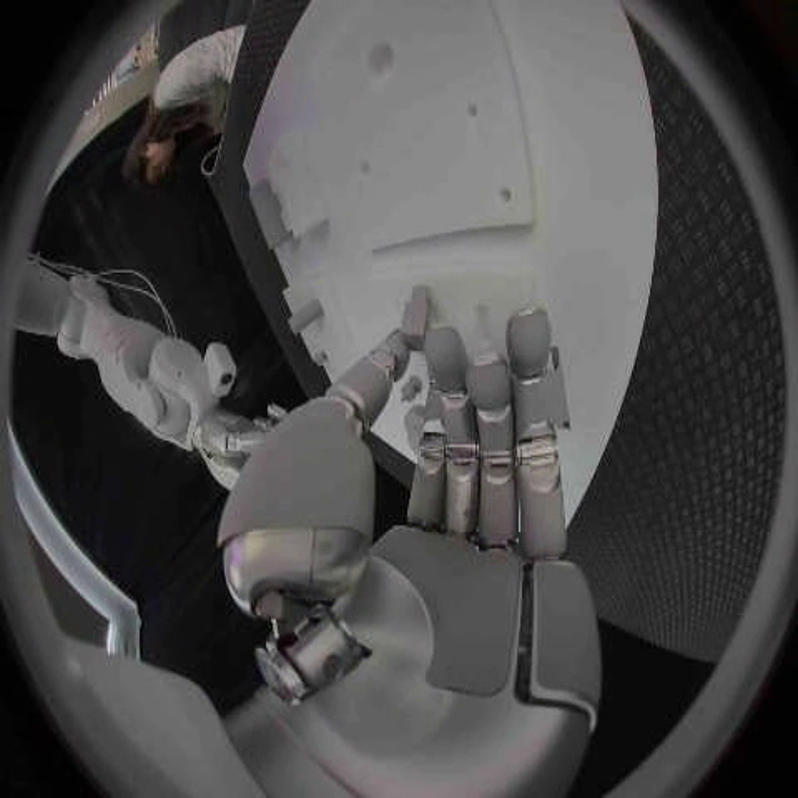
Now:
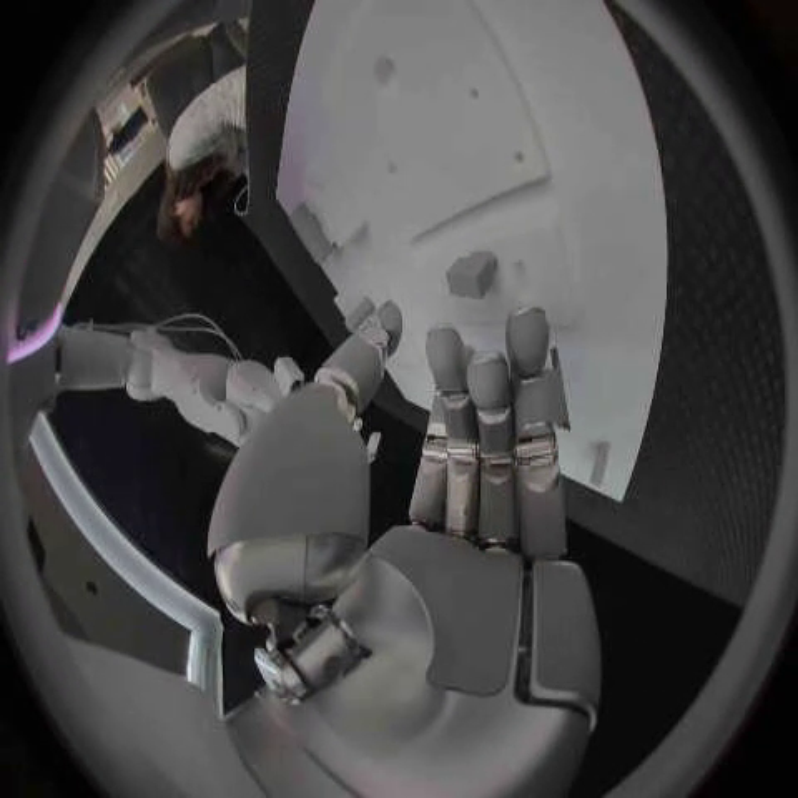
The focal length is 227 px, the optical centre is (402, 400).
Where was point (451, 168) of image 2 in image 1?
[430, 186]
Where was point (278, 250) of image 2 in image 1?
[235, 223]
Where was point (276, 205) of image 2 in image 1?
[242, 174]
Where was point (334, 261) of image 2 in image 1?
[289, 251]
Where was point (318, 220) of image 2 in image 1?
[279, 203]
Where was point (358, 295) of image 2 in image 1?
[308, 293]
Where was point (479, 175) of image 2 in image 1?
[460, 202]
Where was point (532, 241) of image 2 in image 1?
[502, 288]
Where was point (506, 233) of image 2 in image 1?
[475, 272]
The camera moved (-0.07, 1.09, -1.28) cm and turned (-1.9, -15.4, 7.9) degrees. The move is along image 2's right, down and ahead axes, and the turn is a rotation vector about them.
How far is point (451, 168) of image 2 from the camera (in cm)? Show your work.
Match in image 1: (430, 186)
Lens distortion: too large to triangulate
Depth: about 9.6 cm
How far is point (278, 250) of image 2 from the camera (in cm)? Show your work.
Match in image 1: (235, 223)
Lens distortion: too large to triangulate
Depth: about 43.9 cm
